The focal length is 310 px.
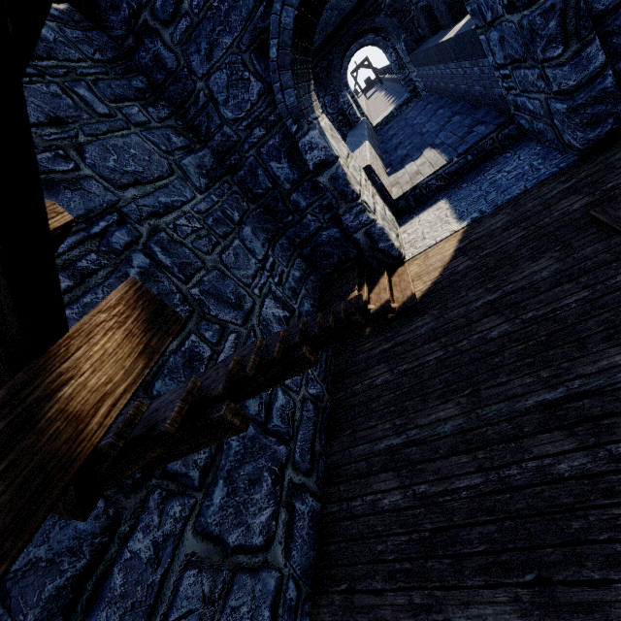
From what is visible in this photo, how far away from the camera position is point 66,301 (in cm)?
240

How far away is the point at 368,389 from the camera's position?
13.8 feet

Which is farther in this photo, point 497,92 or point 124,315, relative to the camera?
point 497,92

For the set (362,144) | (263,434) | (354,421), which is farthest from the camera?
(362,144)

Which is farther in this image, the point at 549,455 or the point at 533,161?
the point at 533,161

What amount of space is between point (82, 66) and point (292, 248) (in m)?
3.67

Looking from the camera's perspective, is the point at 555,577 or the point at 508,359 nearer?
the point at 555,577

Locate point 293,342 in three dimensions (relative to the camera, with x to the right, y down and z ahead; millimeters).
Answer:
(-153, 284, 2801)

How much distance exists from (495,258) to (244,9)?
473cm

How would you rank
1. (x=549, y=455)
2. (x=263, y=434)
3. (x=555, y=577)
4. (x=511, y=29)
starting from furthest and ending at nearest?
1. (x=511, y=29)
2. (x=263, y=434)
3. (x=549, y=455)
4. (x=555, y=577)

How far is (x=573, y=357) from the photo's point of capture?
9.04ft

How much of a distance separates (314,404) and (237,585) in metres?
2.12

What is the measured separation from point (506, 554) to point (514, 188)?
5184 millimetres

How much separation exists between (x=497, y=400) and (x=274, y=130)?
4782mm

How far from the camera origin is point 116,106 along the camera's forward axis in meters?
3.95

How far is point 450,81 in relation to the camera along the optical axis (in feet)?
29.6

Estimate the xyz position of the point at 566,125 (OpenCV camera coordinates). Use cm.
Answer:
(360, -260, 437)

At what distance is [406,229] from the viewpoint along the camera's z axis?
6832 millimetres

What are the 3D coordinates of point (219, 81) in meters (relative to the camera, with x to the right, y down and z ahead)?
(-1.34, -3.39, 4.60)

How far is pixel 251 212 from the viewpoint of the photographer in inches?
211

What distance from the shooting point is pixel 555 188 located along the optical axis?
175 inches

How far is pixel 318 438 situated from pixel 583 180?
4.91m

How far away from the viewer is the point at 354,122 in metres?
14.7
